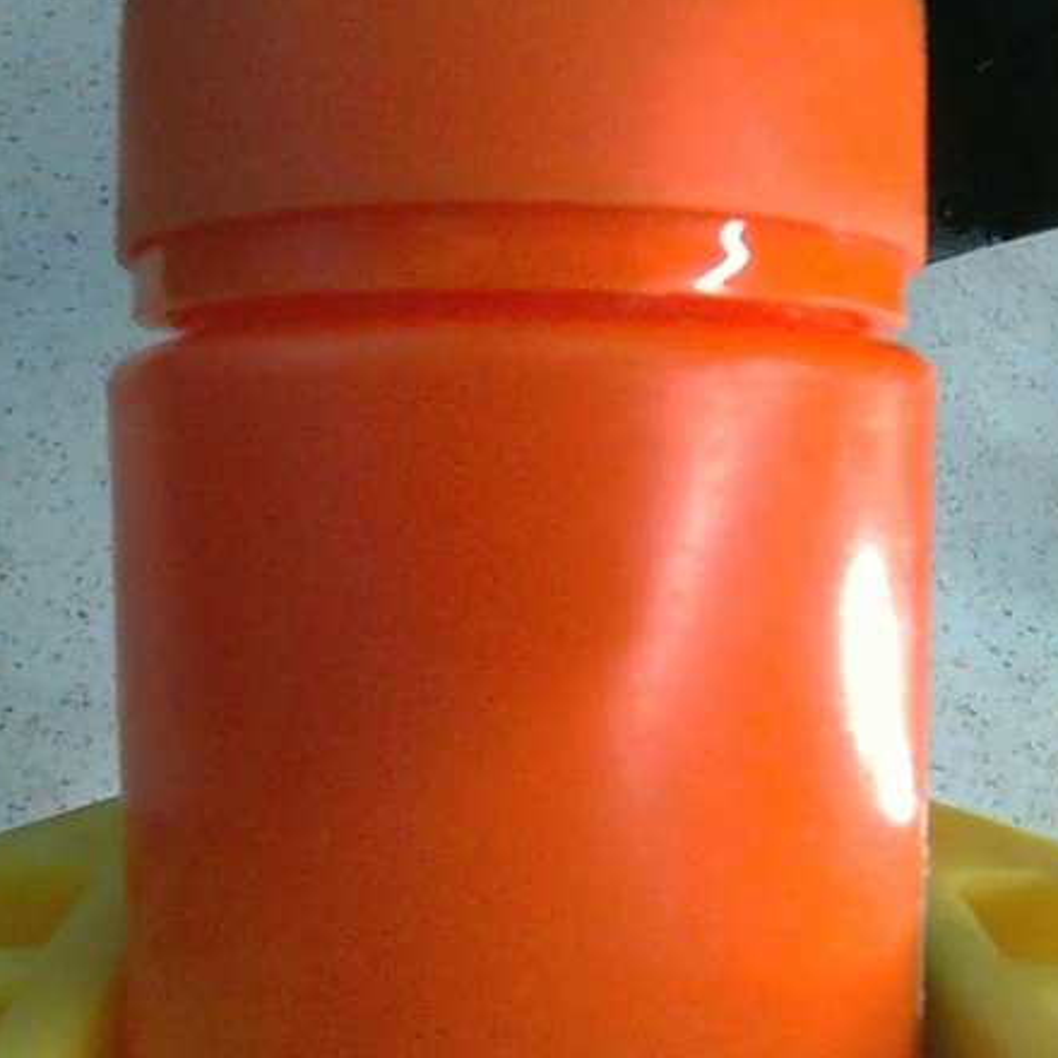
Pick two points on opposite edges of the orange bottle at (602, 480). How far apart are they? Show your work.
Real span ≈ 4.8 cm
Opposite edges: (116, 480), (929, 480)
Span in the image = 929 − 116 = 813 px
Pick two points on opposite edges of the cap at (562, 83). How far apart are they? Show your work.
Real span ≈ 4.8 cm
Opposite edges: (123, 78), (923, 88)
Span in the image = √((923 − 123)² + (88 − 78)²) = 800 px
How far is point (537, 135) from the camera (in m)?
0.046
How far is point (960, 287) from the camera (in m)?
0.424
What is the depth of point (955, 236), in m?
0.135
